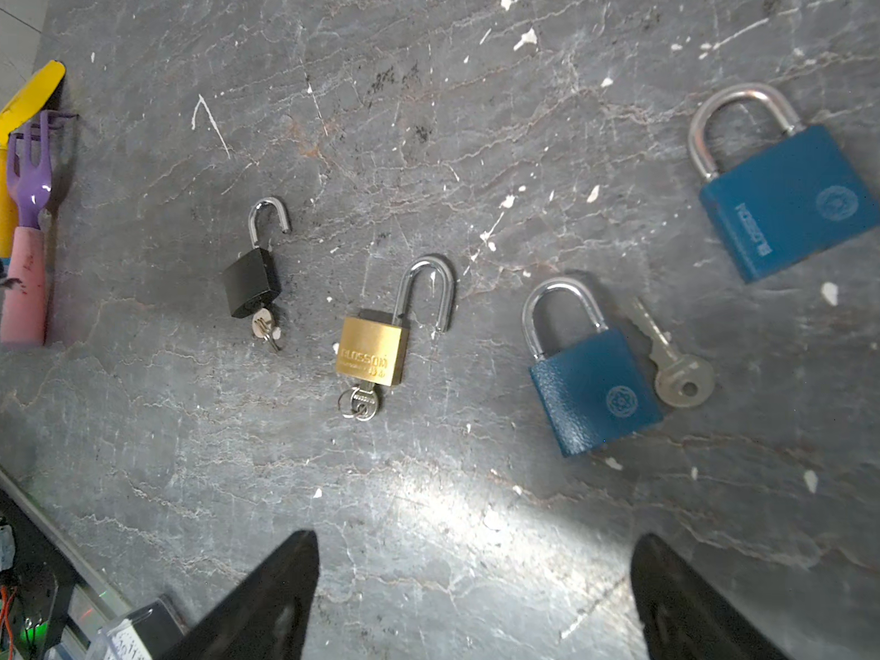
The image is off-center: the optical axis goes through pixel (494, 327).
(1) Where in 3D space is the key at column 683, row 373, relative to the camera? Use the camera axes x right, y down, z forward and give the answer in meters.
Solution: (0.075, 0.013, 0.135)
